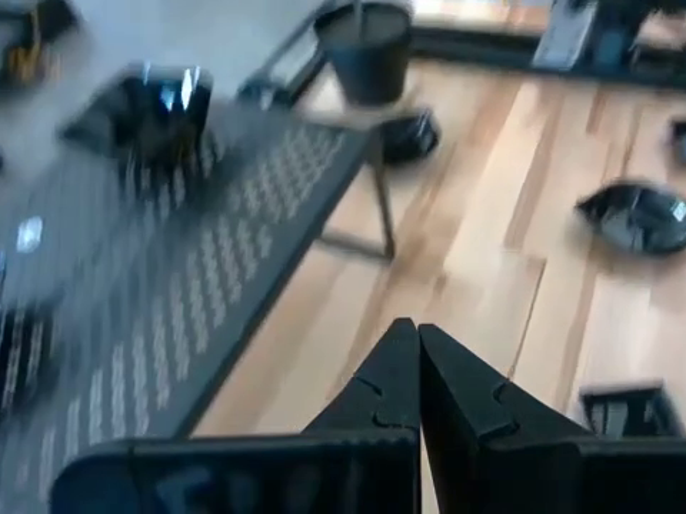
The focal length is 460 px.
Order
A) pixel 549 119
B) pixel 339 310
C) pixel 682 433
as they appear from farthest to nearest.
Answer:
1. pixel 549 119
2. pixel 339 310
3. pixel 682 433

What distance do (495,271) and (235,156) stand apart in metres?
0.243

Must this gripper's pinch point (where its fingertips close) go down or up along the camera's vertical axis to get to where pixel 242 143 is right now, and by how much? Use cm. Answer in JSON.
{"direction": "up", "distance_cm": 10.2}

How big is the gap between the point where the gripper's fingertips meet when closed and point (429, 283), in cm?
31.6

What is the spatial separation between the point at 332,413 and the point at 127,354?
0.220 m

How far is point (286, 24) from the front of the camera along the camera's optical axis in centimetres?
250.3

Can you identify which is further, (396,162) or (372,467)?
(396,162)

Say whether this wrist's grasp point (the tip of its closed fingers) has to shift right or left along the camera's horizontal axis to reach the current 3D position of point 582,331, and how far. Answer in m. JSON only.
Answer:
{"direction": "right", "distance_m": 0.177}

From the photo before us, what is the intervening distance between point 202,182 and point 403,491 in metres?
0.312

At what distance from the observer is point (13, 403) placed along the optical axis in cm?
24.9

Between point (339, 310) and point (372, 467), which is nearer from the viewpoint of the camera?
point (372, 467)

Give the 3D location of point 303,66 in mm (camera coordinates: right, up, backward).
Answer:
(-53, 261, -640)

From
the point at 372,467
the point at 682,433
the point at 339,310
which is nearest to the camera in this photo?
the point at 372,467

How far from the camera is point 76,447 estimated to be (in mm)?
227

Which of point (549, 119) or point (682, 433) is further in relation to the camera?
point (549, 119)

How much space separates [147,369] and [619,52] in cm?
59.0

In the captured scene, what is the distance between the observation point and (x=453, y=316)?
0.394 metres

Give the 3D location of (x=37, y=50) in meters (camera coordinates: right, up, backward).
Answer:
(-1.689, 1.148, -2.701)

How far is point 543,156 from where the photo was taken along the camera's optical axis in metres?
0.485

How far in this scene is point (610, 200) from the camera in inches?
16.04

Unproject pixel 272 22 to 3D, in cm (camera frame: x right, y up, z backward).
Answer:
(-37.8, 127.2, -253.9)

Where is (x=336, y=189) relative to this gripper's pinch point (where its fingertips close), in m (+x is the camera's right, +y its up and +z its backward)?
(-0.022, 0.063, -0.188)

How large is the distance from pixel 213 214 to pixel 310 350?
0.513ft

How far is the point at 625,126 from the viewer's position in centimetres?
48.8

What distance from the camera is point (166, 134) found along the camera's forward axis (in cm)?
32.8

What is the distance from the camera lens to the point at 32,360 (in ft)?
0.862

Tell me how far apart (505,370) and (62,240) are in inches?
12.98
